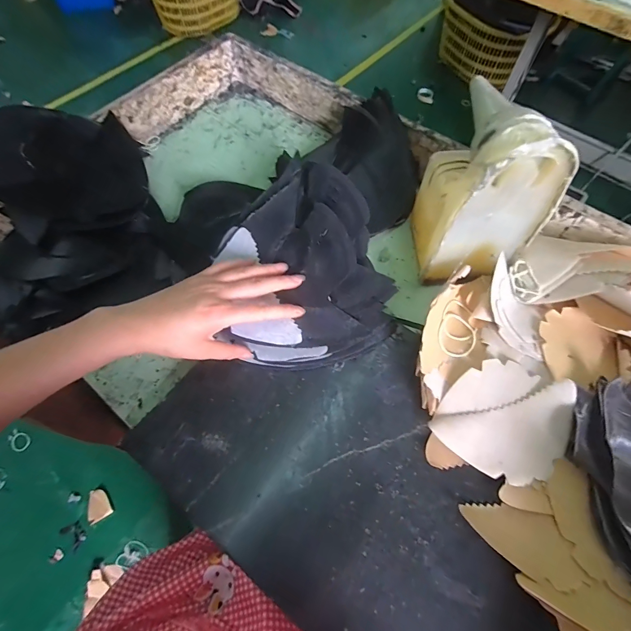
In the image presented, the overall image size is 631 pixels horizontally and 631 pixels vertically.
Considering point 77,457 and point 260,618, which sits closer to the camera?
point 260,618

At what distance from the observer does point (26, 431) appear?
3.533ft

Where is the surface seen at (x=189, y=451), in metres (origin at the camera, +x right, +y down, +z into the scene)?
(-0.131, 0.140, 0.355)

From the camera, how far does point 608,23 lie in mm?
816

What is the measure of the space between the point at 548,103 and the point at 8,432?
276.2 centimetres

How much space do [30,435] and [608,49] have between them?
317.9 centimetres

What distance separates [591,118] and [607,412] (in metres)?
2.643

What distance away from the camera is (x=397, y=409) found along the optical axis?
0.371 metres

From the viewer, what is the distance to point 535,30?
1.136 meters

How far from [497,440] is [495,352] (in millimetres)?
93

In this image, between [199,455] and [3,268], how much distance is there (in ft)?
1.108

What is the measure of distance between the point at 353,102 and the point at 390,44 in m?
2.141

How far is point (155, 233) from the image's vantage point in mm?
466

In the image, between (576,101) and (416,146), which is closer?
(416,146)

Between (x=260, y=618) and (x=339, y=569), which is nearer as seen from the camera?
(x=339, y=569)

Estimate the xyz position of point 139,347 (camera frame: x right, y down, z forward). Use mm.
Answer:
(-157, 29, 306)

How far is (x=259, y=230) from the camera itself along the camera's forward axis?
0.411 m

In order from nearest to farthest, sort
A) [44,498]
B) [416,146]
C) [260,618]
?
[260,618] < [416,146] < [44,498]

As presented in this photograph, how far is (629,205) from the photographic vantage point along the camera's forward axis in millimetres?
1356

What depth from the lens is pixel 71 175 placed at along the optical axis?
0.456m

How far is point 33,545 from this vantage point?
964mm

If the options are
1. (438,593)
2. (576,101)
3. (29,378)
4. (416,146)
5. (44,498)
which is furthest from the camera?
(576,101)

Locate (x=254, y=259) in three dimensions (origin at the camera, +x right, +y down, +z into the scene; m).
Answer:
(-0.070, -0.065, 0.397)
